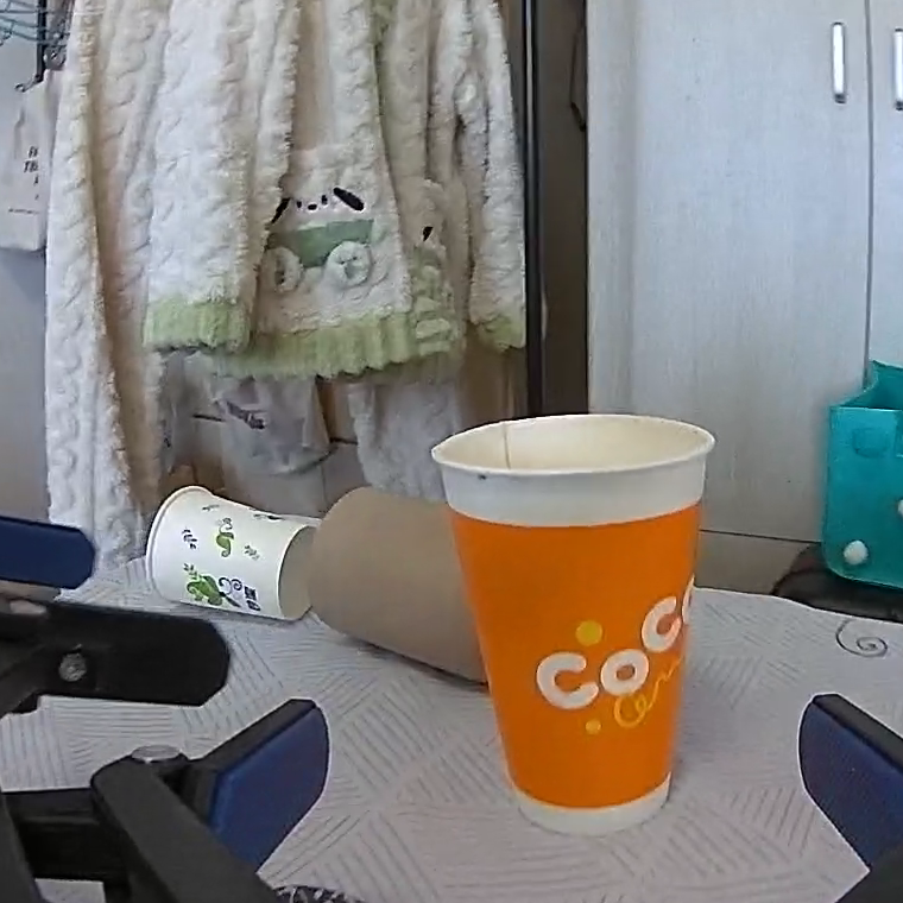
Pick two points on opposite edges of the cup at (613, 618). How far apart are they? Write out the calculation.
Physical size ≈ 14.3 cm
Edge pixels: (566, 416), (658, 808)
Apparent size = √((658 - 566)² + (808 - 416)²) = 403 px
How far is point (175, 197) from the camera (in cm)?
75.4
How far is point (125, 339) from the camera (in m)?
0.987
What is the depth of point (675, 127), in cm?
99.6
